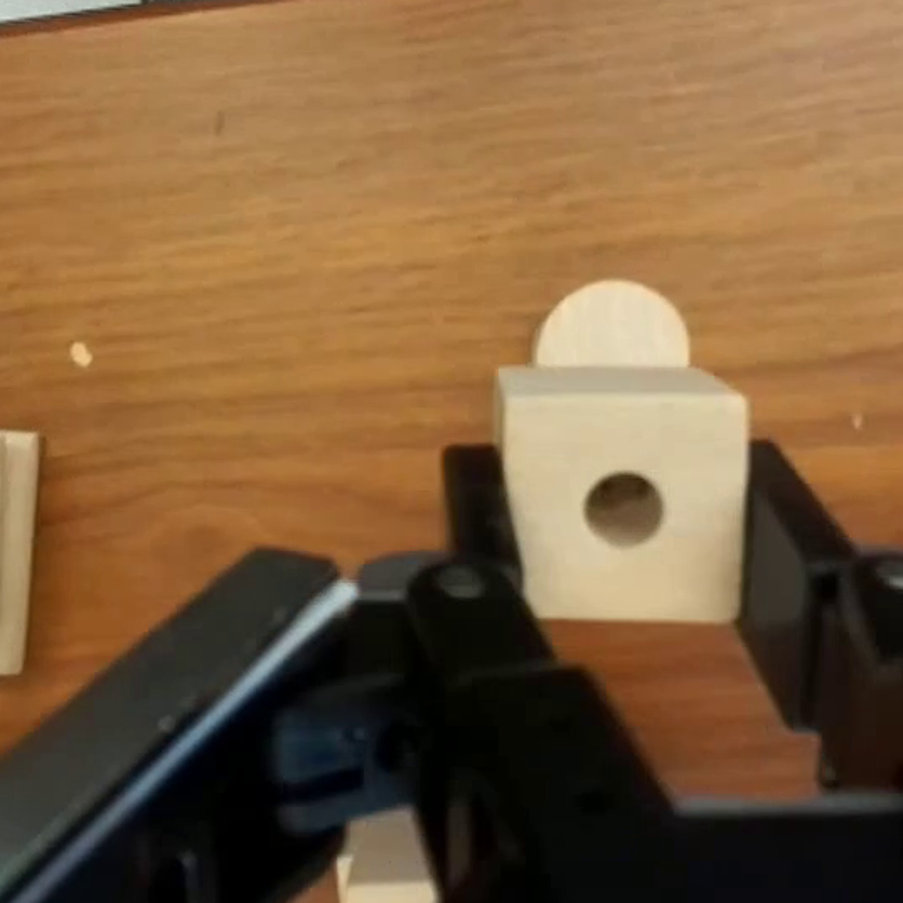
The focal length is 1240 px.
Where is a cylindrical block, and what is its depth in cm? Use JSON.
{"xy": [612, 327], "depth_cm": 23.4}
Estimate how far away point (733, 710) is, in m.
0.266
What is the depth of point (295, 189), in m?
0.274
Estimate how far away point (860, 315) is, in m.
0.264
